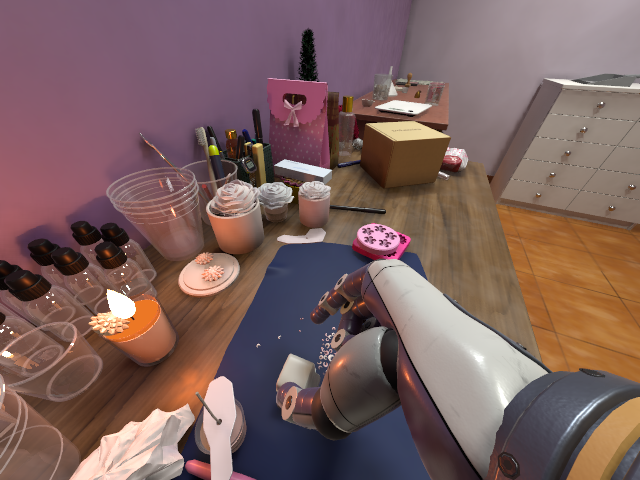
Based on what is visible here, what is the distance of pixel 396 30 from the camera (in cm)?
154.8

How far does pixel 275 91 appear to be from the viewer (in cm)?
46.8

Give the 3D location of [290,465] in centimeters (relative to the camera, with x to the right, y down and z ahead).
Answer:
(-2.2, 17.2, 17.8)

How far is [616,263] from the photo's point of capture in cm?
144.6

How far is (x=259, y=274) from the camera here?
0.325m

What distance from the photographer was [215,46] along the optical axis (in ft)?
1.263

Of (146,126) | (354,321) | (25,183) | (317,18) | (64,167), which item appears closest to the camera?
(354,321)

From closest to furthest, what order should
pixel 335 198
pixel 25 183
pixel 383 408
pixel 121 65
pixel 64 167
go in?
pixel 383 408
pixel 25 183
pixel 64 167
pixel 121 65
pixel 335 198

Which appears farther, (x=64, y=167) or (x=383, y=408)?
(x=64, y=167)

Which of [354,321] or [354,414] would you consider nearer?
[354,414]

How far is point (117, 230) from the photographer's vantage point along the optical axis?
0.262 m

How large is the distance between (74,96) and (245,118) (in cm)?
28.3

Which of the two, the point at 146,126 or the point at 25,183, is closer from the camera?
the point at 25,183

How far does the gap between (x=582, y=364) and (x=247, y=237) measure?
1.453 meters

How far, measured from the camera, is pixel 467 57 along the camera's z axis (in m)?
1.812

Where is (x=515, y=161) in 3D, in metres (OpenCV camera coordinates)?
(1.516, -0.609, 1.810)

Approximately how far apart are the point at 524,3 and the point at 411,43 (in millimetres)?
707

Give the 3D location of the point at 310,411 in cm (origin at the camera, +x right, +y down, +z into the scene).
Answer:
(-0.5, 8.3, 11.3)

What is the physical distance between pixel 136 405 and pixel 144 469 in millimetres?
67

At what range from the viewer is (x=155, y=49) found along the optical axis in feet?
1.009

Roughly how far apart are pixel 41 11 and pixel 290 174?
1.045 feet

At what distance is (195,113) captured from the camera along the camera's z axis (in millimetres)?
384

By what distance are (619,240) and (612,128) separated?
30.20 inches
